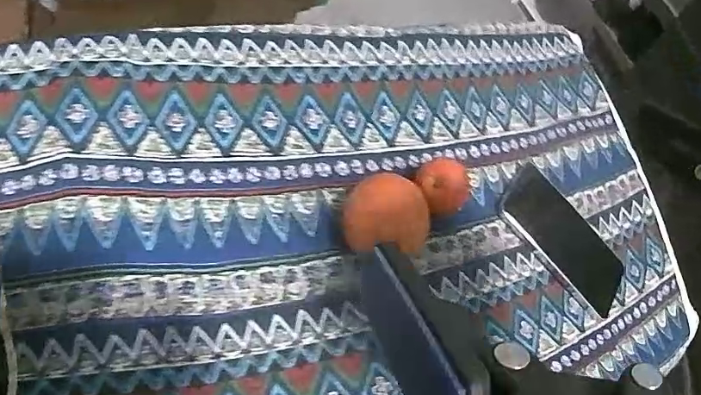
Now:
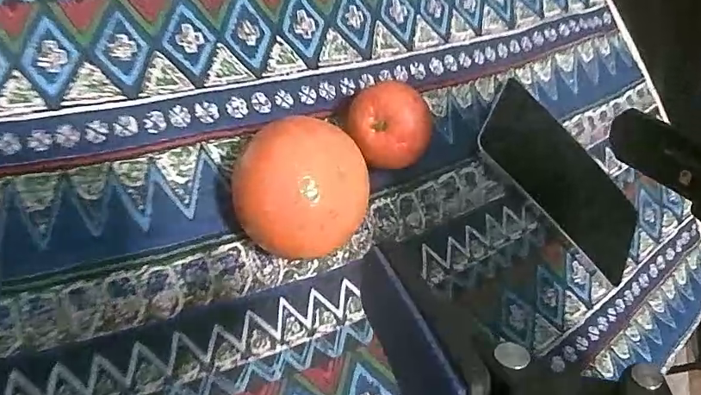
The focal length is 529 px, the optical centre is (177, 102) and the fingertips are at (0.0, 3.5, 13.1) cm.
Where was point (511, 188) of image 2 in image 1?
[525, 240]
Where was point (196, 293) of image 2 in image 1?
[315, 286]
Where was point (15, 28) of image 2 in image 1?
[201, 99]
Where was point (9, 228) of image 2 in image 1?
[197, 232]
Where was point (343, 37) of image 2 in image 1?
[411, 127]
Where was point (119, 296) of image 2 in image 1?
[265, 282]
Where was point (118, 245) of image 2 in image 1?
[266, 250]
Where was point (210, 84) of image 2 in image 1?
[325, 151]
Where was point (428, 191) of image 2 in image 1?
[465, 236]
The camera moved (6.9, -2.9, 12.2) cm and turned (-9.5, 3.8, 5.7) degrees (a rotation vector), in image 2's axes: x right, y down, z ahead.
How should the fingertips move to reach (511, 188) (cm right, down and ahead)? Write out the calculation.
Same point in image 1: (525, 240)
Lens distortion: too large to triangulate
Depth ≈ 28.6 cm
Right of the camera ≈ 21.4 cm
Down from the camera ≈ 5.5 cm
Offset = (right, down, depth) − fingertips = (21.4, 5.5, 28.6) − (0.0, 3.5, 13.1) = (21.4, 2.0, 15.5) cm
Between the fingers? no
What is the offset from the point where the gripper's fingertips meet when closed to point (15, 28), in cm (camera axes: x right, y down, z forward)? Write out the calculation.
Same point in image 1: (201, 99)
Lens distortion: small
Without the rotation = (201, 99) rotated by (9.5, -3.8, -5.7) degrees = (161, 10)
Disparity in x = 161 − 15 = 146 px
Pixels from centre = 161 − 177 = -16 px
Depth = (focal length × move right − pixels from centre × move ahead) / disparity = (529 × 6.9 − (-16) × 12.2) / 146 = (3650.1 − (-195.2)) / 146 = 3845.3 / 146 = 26.3 cm
Right of the camera ≈ -8.4 cm
Down from the camera ≈ -3.8 cm
Offset = (right, down, depth) − fingertips = (-8.4, -3.8, 26.3) − (0.0, 3.5, 13.1) = (-8.4, -7.3, 13.2) cm
Between the fingers? no
